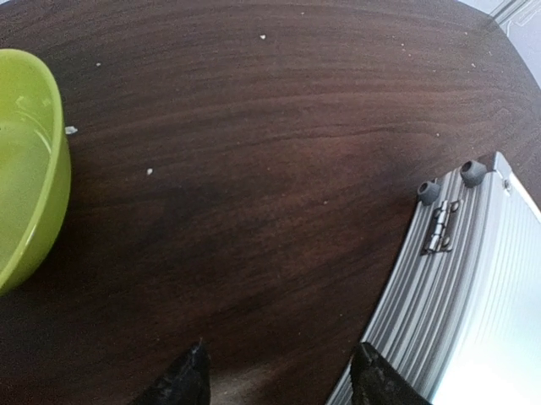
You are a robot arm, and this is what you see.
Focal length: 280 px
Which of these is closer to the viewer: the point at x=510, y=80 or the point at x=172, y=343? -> the point at x=172, y=343
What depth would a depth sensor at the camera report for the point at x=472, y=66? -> 26.8 centimeters
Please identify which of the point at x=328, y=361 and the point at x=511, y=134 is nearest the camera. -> the point at x=328, y=361
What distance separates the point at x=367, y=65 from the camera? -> 19.7 centimeters
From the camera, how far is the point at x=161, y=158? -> 13.5 centimeters
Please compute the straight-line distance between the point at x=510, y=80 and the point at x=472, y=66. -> 12.9 centimeters
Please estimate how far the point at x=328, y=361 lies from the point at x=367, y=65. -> 20.9 centimeters
